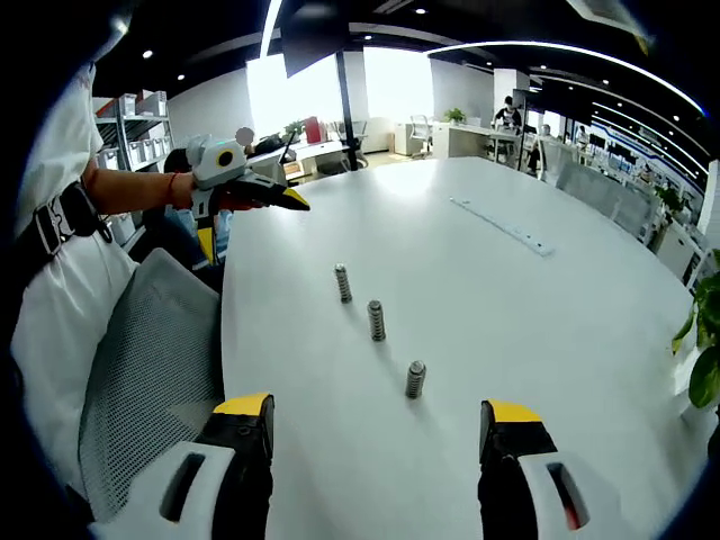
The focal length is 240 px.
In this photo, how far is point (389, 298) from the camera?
32.9 centimetres

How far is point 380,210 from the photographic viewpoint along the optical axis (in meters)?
0.542

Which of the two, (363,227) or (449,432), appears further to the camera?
(363,227)

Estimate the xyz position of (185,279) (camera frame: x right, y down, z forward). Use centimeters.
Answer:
(-30.2, -1.5, 30.1)

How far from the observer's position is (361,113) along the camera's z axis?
367.6 centimetres

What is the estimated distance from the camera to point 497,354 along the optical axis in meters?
0.245

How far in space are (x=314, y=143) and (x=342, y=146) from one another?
150.6 centimetres

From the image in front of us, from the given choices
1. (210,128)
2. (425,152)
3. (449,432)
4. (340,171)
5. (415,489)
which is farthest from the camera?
(425,152)

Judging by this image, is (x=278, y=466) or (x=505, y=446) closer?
(x=505, y=446)

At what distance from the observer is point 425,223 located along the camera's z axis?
1.585 ft

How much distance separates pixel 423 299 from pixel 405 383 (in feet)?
0.411

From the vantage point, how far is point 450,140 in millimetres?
3168

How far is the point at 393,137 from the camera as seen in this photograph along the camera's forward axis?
4220 millimetres

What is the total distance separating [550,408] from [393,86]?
525.8 centimetres

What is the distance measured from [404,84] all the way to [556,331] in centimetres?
525.8

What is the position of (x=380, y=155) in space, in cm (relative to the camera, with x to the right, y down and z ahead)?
(19.8, -270.3, 431.5)

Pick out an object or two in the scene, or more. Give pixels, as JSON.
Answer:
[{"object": "grey mesh chair", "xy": [134, 360]}]

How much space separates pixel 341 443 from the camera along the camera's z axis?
0.626 feet
